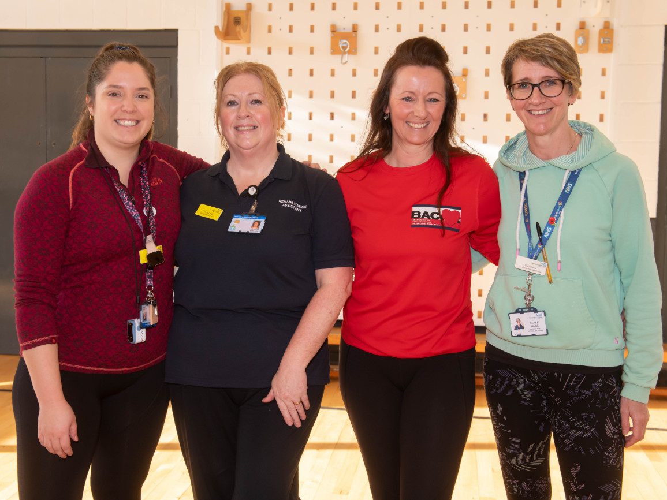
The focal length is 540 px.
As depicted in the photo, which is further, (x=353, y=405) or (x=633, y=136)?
(x=633, y=136)

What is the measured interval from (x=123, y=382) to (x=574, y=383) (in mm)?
1384

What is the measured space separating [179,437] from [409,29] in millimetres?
3680

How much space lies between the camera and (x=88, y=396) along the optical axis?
64.4 inches

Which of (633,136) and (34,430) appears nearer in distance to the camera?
(34,430)

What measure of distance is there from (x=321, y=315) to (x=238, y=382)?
0.32 meters

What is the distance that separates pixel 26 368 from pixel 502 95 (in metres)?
3.87

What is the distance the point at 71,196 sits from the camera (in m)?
1.58

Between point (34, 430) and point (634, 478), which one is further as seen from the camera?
point (634, 478)

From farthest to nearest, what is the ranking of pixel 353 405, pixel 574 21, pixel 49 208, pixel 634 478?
pixel 574 21, pixel 634 478, pixel 353 405, pixel 49 208

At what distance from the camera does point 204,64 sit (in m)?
4.54

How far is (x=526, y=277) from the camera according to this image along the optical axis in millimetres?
1733

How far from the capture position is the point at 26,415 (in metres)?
1.58

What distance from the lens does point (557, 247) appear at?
1678 mm

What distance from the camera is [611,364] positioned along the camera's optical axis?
1656 millimetres

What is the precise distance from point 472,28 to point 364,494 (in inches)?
137

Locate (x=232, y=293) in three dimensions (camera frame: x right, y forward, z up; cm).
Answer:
(-30, 163, -13)

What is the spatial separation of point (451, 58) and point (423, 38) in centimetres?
261

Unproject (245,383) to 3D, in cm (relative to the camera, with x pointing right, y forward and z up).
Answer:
(-26, 162, -40)

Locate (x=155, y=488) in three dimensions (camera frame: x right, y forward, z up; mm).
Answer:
(-927, 2839, -1242)

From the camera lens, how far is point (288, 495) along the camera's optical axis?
1.67 metres

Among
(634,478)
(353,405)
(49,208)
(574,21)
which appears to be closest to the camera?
(49,208)

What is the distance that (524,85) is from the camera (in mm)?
1735
